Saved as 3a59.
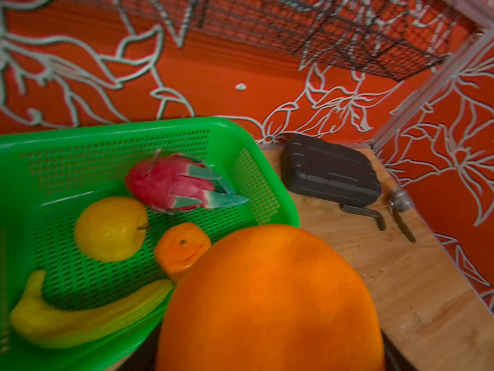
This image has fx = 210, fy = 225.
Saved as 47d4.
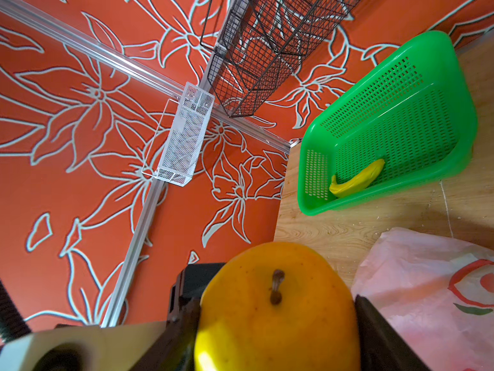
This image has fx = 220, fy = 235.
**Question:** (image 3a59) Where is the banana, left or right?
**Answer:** Left

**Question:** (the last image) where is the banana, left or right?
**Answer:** Right

